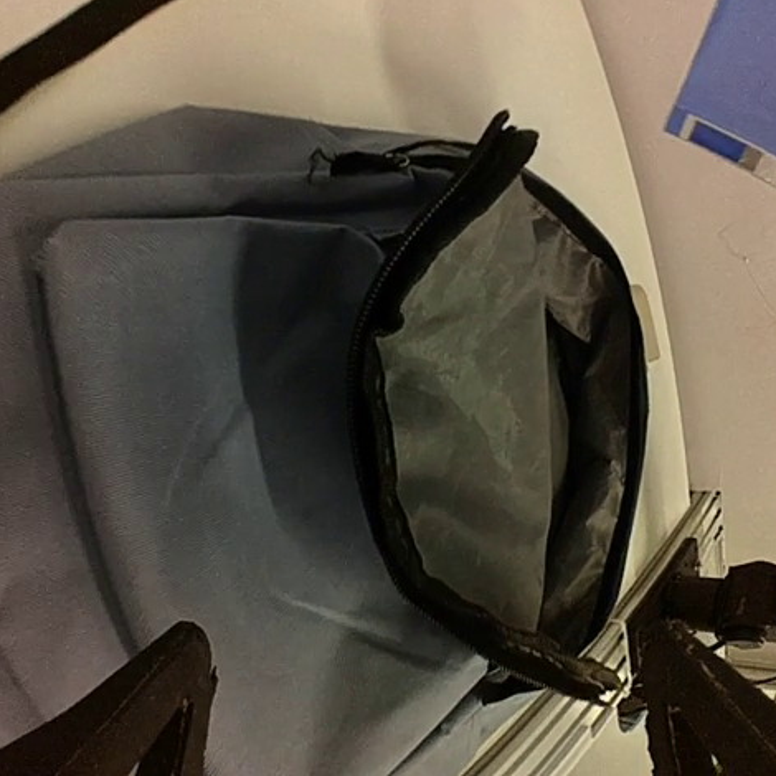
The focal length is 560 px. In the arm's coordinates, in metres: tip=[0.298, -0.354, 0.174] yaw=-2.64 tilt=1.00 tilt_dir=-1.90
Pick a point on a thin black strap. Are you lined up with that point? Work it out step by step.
Thin black strap: at (12, 86)
Going straight down, the gripper lands at: (129, 537)
Offset right in the image ~ -0.081 m
Offset up in the image ~ 0.185 m
Image right, in the arm's axes = (cos(yaw), sin(yaw)) = (cos(-2.64), sin(-2.64)) = (-0.877, -0.481)
Image up, in the arm's axes = (-sin(yaw), cos(yaw)) = (0.481, -0.877)
Move = offset right * image right + offset up * image up = -0.081 * (-0.877, -0.481) + 0.185 * (0.481, -0.877) = (0.160, -0.123) m
Target = tip + move = (0.298, -0.354) + (0.160, -0.123) = (0.458, -0.477) m
Length of the move = sqrt(0.160**2 + (-0.123)**2) = 0.202 m
Lined up (within 0.02 m)? 0.202 >= 0.02, so no
